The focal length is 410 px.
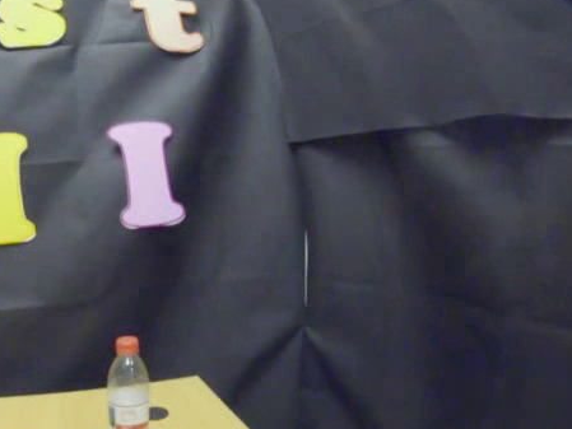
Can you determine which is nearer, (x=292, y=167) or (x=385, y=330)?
(x=385, y=330)

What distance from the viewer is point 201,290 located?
103.6 centimetres

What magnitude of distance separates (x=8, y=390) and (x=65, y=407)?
0.26 metres

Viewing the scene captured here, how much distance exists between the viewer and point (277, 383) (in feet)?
3.63

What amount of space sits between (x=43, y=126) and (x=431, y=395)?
115.6 centimetres

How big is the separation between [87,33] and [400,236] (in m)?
0.95

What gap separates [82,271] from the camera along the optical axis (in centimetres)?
86.2

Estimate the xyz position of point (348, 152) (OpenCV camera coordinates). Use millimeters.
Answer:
(171, -181, 1031)

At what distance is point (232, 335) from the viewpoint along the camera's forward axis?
1.05 meters

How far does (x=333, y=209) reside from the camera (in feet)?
3.54

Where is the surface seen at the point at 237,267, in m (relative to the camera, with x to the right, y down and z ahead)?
(-0.128, 0.160, 1.070)

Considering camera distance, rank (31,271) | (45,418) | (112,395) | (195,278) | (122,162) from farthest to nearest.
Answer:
(195,278), (122,162), (31,271), (45,418), (112,395)

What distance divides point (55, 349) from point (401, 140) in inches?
39.49

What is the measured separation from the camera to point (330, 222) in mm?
1083

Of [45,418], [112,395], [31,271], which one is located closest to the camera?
[112,395]

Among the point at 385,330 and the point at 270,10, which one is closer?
the point at 385,330

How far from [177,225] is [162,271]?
0.14 m

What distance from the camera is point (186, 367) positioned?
99.8 cm

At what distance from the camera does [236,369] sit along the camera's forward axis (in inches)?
41.01

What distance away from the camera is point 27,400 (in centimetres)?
62.4

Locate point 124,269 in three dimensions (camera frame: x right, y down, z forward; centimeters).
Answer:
(-38.9, 15.0, 92.4)

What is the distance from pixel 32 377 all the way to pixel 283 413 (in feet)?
2.46
